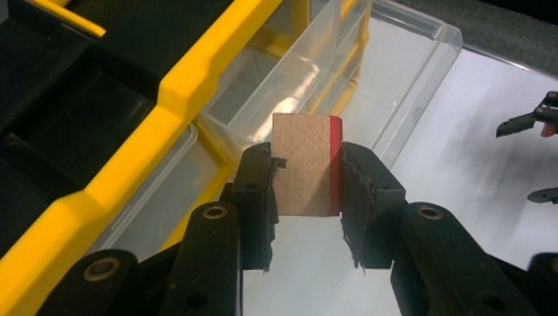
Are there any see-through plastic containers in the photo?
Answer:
Yes, clear plastic bins are visible.
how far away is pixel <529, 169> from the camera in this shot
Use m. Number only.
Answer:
0.403
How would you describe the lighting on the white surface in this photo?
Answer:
It is dim and uneven, with soft shadows on the right side.
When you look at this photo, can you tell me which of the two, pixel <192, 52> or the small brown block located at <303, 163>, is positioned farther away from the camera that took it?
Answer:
pixel <192, 52>
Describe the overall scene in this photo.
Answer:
A black two-fingered gripper holds a small brown block with a red edge above a white surface. Beside it is a black and yellow organizer with clear plastic bins, and part of another dark gripper-like tool shows at the right edge.
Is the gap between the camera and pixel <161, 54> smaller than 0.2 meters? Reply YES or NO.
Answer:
YES.
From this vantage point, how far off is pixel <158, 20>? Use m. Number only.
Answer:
0.149
